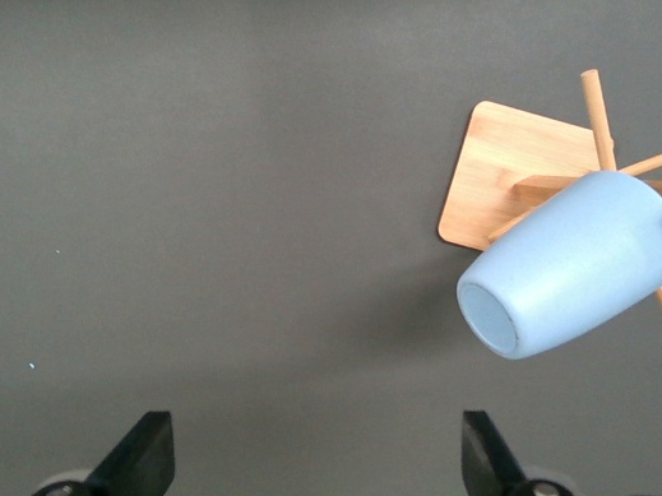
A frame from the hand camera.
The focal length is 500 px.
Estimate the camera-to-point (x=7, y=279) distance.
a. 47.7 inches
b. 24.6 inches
b.
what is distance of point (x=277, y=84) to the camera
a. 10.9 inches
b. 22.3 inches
b.
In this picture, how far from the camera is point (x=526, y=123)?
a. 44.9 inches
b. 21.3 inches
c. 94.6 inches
b.
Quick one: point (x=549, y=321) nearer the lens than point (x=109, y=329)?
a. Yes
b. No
a.
